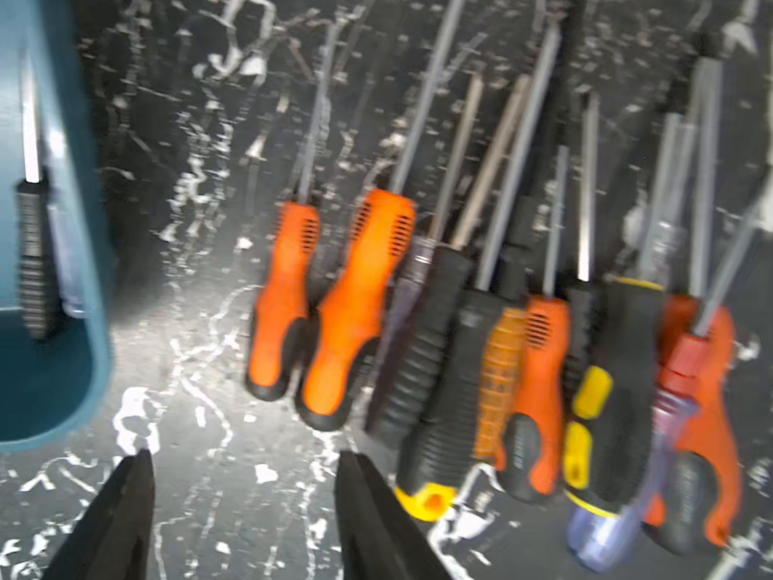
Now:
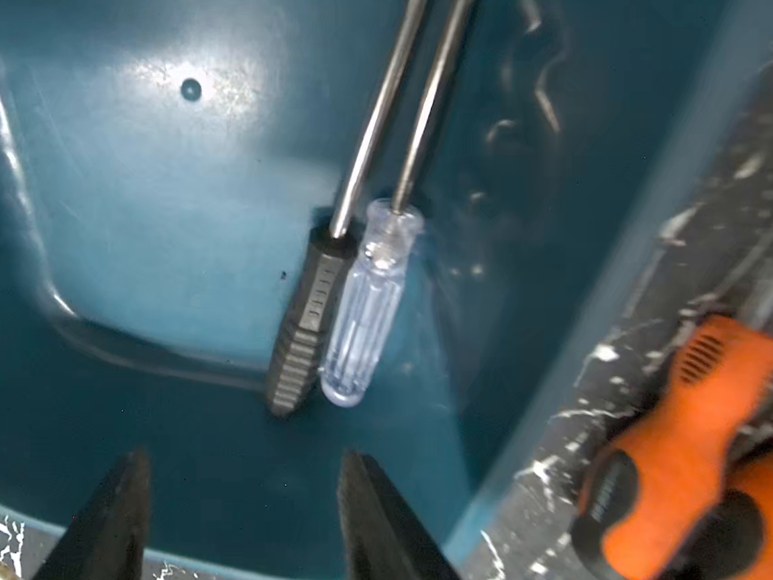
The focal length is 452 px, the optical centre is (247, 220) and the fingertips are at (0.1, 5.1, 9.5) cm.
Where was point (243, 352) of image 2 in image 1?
[6, 298]
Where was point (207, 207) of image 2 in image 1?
out of view
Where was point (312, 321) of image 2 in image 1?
[32, 248]
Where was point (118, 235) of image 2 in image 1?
out of view
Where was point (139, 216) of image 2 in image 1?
out of view
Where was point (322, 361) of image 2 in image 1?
[56, 283]
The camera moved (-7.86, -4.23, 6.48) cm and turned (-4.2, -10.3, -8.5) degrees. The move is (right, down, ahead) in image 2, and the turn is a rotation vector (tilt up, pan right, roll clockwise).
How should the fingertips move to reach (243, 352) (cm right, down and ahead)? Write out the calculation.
Same point in image 1: (6, 298)
Lens distortion: small
Without the rotation = (6, 298) rotated by (4.2, 10.3, 8.5) degrees = (98, 232)
Parallax in x = 98 - 243 = -145 px
Pixels from centre = 98 - 247 = -149 px
Depth = (focal length × move right - pixels from centre × move ahead) / parallax = (452 × (-7.86) - (-149) × 6.48) / (-145) = (-3552.72 - (-965.52)) / (-145) = -2587.2 / (-145) = 17.8 cm
Right of the camera ≈ -0.2 cm
Down from the camera ≈ 4.9 cm
From the fingertips = (right, down, depth) - fingertips = (-0.2, 4.9, 17.8) - (0.1, 5.1, 9.5) = (-0.3, -0.2, 8.3) cm
Between the fingers? no
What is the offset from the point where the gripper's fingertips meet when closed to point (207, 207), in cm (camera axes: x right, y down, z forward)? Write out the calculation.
Same point in image 1: out of view, so can't triangulate
Depth ≈ 14.9 cm
Right of the camera = (x - centre x) × depth / focal length = (207 - 247) × 14.9 / 452 = -1.3 cm
Down from the camera = (y - centre y) × depth / focal length = (207 - 220) × 14.9 / 452 = -0.4 cm
From the fingertips = (right, down, depth) - fingertips = (-1.3, -0.4, 14.9) - (0.1, 5.1, 9.5) = (-1.4, -5.5, 5.4) cm
Between the fingers? no
